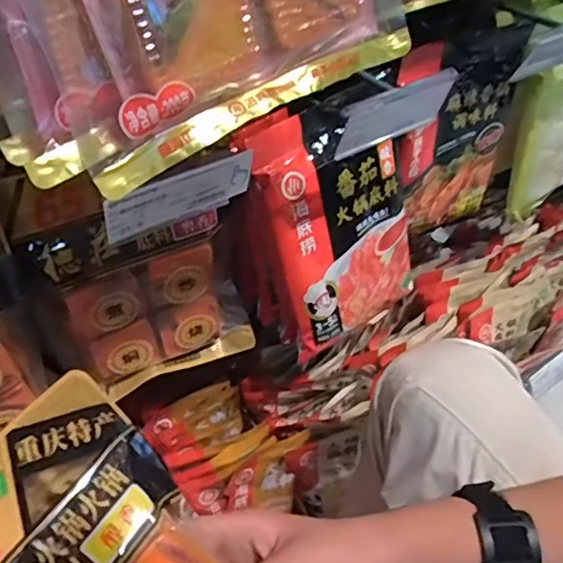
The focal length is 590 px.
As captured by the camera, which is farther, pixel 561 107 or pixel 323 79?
pixel 561 107

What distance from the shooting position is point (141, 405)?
0.663m

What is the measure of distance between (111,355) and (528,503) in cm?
34.5

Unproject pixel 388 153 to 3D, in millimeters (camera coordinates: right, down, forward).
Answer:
(96, -114, 527)

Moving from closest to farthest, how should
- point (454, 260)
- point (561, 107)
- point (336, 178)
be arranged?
point (336, 178) < point (561, 107) < point (454, 260)

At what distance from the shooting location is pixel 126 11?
257 millimetres

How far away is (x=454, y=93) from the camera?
1.918 feet

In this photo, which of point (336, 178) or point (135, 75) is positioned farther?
point (336, 178)

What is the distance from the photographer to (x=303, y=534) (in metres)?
0.325

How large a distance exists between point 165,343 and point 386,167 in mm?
259

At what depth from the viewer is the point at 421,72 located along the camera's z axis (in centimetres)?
58.4

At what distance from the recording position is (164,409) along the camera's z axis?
26.62 inches

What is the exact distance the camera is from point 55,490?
0.302 m

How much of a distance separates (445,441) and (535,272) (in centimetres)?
47.4

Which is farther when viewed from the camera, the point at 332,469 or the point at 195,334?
the point at 332,469

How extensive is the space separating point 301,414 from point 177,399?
5.75 inches

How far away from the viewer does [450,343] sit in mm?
506

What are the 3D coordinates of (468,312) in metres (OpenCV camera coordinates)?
(0.245, 0.040, 0.773)

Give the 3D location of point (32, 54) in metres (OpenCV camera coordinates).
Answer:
(-0.114, -0.104, 0.272)

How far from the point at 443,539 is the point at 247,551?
0.382ft

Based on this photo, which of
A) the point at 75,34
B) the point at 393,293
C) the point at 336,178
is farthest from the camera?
the point at 393,293

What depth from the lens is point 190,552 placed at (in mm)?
318

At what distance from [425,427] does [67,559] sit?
0.275 metres
